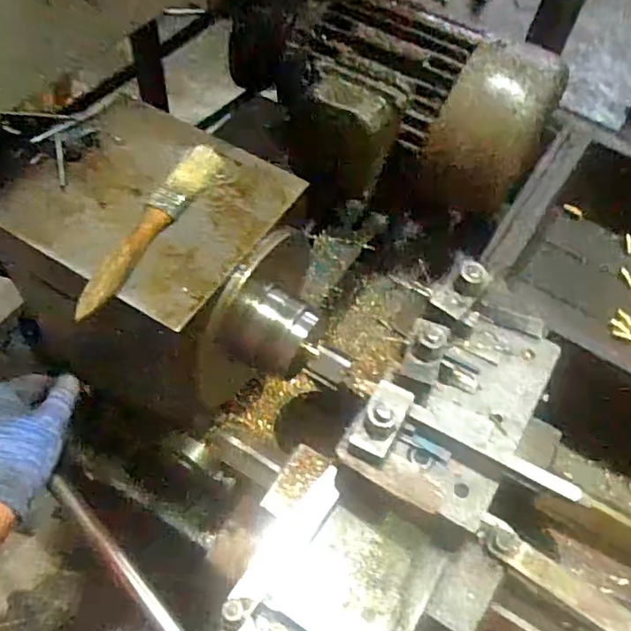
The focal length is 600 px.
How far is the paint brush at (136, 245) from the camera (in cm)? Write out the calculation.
Edge pixels: (220, 154), (74, 315)
Real size across the view ≈ 14.3 cm
Size in the image = √((220 - 74)² + (315 - 154)²) = 217 px
Depth = focal length × real size / size in the image = 600 × 14.3 / 217 = 39.5 cm
